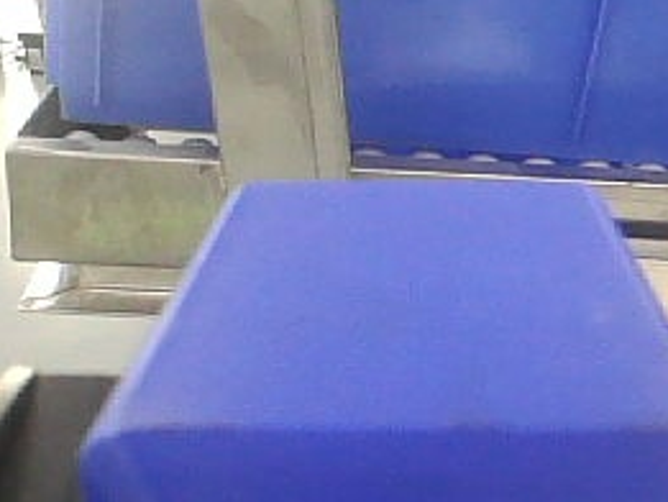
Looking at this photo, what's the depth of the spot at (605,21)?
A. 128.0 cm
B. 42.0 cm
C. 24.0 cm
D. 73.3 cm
D
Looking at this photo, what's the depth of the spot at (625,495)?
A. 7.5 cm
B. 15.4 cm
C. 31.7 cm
A
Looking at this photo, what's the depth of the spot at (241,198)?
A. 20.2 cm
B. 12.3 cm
B
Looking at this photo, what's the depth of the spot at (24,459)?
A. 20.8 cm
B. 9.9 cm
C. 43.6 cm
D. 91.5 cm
B
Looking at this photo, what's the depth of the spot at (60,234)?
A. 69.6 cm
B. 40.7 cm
A
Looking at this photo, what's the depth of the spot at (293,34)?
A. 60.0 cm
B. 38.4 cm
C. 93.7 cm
A
